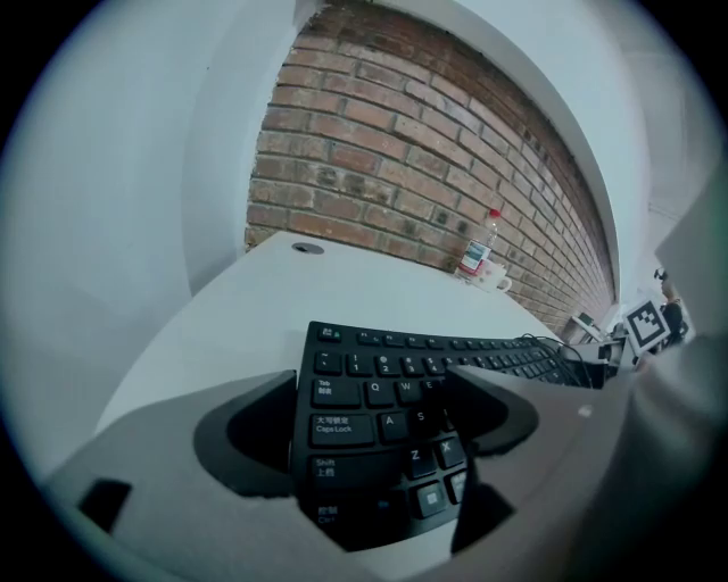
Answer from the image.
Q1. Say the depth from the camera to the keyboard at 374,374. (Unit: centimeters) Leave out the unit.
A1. 10.4

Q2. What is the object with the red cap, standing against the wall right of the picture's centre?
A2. A clear plastic bottle

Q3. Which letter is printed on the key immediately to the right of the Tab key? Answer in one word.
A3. Q

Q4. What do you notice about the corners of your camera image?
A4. The corners are black because the wide, round lens view doesn't fill the frame.

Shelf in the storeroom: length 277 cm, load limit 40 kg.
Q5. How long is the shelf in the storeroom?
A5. The shelf in the storeroom is 277 cm long.

